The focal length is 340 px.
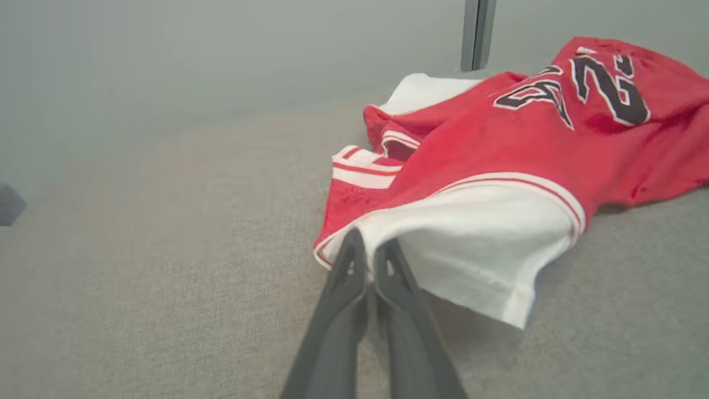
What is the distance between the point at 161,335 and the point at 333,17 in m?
0.55

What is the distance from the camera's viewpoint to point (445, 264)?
11.8 cm

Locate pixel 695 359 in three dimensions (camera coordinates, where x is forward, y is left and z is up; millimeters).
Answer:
(159, -170, -81)

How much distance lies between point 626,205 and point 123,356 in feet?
1.07

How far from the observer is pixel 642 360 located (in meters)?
0.16

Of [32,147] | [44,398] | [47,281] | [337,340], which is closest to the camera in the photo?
[337,340]

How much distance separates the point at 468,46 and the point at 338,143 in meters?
0.51

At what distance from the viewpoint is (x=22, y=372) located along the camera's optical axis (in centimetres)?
21.0

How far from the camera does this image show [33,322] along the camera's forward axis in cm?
23.7

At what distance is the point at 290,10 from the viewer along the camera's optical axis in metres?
0.57

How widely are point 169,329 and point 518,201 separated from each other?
0.21 m

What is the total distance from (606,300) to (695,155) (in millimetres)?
148

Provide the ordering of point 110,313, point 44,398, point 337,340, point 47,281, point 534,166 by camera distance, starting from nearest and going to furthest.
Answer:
point 337,340 → point 534,166 → point 44,398 → point 110,313 → point 47,281

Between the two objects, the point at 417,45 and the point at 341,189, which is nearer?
the point at 341,189

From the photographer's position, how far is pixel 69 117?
602mm

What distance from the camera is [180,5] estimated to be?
21.02 inches

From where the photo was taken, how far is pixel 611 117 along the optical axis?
0.786 feet

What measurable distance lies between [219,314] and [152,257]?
8.3 centimetres

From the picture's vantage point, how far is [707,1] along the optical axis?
2.343ft

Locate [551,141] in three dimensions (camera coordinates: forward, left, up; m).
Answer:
(0.183, -0.108, 0.032)

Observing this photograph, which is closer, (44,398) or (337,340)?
(337,340)

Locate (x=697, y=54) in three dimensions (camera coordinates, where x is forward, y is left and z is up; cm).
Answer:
(39.9, -43.8, 18.5)

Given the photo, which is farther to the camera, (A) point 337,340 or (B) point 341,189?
(B) point 341,189
